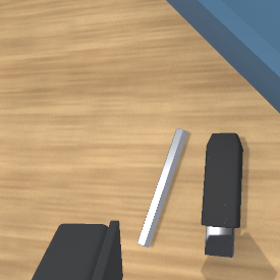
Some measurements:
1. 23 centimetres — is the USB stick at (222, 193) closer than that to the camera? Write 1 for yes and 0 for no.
1
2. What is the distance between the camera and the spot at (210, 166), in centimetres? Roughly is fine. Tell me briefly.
About 16 centimetres.
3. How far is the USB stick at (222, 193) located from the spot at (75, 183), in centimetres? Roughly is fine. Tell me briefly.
Around 8 centimetres.
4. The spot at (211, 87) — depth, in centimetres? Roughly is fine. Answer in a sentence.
It's roughly 18 centimetres from the lens.
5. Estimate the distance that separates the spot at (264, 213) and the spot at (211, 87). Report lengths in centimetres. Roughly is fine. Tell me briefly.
7 centimetres or so.
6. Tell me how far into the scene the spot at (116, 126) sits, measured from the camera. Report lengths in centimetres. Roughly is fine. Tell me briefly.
Roughly 20 centimetres.
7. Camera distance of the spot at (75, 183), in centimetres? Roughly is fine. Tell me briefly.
20 centimetres.
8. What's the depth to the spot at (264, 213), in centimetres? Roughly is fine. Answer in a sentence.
The depth is 15 centimetres.
